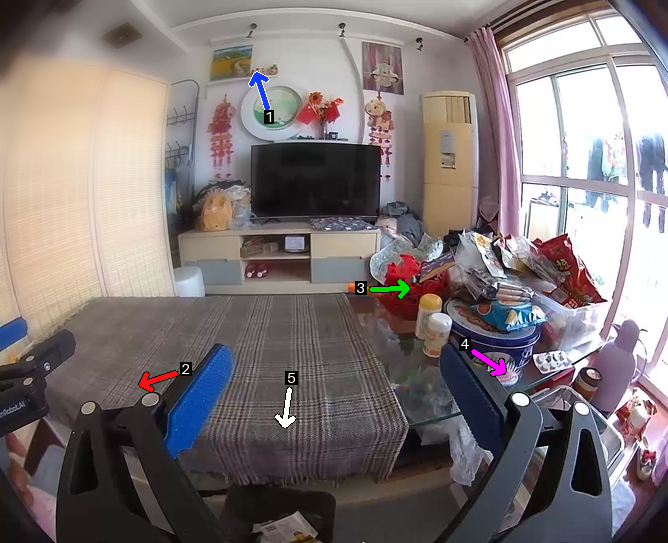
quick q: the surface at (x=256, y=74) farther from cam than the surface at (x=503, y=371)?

Yes

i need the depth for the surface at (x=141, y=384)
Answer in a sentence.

The surface at (x=141, y=384) lies at roughly 0.342 m from the camera.

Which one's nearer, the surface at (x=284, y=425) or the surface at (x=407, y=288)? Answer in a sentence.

The nearer to the camera, of the surface at (x=284, y=425) and the surface at (x=407, y=288), is the surface at (x=284, y=425).

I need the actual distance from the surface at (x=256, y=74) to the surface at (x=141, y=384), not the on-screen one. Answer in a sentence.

The surface at (x=256, y=74) and the surface at (x=141, y=384) are 2.441 m apart.

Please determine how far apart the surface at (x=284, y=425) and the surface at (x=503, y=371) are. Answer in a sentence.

The distance of the surface at (x=284, y=425) from the surface at (x=503, y=371) is about 0.391 m.

